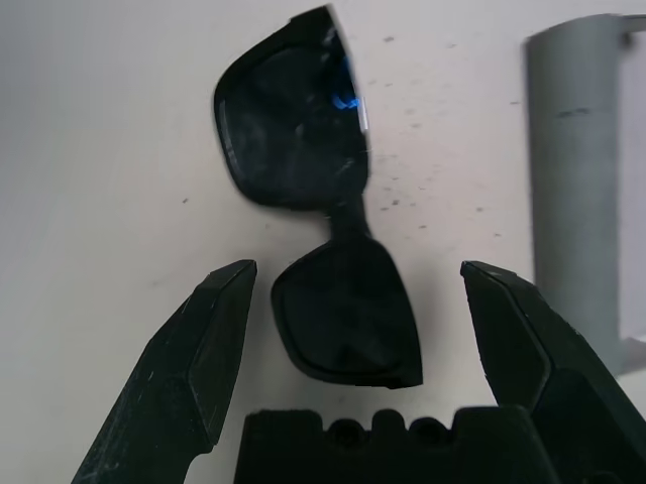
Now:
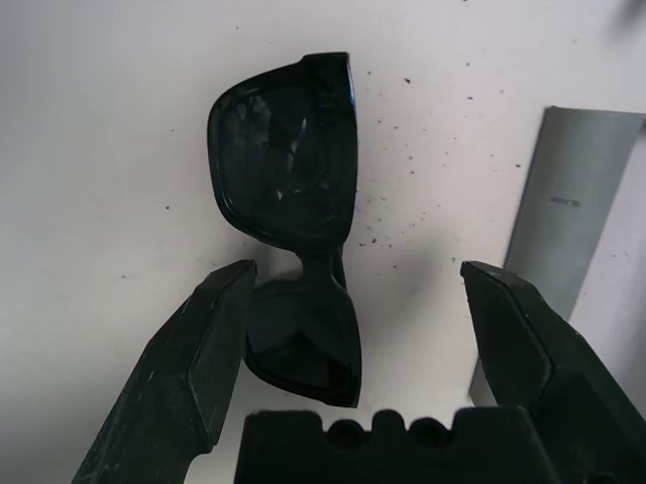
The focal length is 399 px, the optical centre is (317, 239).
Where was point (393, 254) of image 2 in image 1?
[418, 213]
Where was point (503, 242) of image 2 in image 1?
[524, 182]
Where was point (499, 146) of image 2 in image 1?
[491, 85]
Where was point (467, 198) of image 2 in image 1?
[476, 141]
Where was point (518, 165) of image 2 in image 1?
[514, 103]
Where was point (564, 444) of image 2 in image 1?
on the gripper
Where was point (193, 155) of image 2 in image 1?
[203, 139]
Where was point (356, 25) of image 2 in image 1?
out of view
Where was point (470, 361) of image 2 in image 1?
hidden
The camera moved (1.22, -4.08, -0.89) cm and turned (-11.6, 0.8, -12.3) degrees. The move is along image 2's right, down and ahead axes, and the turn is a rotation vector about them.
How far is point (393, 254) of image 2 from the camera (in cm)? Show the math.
Match in image 1: (418, 213)
Lens distortion: small
With the camera's turn undone = (418, 213) rotated by (11.6, -0.8, 12.3) degrees = (427, 153)
Disparity in y = 153 − 254 = -101 px
Pixels from centre = 153 − 239 = -86 px
Depth = (focal length × move down − pixels from centre × move ahead) / disparity = (399 × (-4.08) − (-86) × (-0.89)) / (-101) = (-1627.92 − 76.54) / (-101) = -1704.46 / (-101) = 16.9 cm
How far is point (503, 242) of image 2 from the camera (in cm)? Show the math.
Match in image 1: (524, 182)
Lens distortion: small
With the camera's turn undone = (524, 182) rotated by (11.6, -0.8, 12.3) degrees = (541, 145)
Disparity in y = 145 − 242 = -97 px
Pixels from centre = 145 − 239 = -94 px
Depth = (focal length × move down − pixels from centre × move ahead) / disparity = (399 × (-4.08) − (-94) × (-0.89)) / (-97) = (-1627.92 − 83.66) / (-97) = -1711.58 / (-97) = 17.6 cm
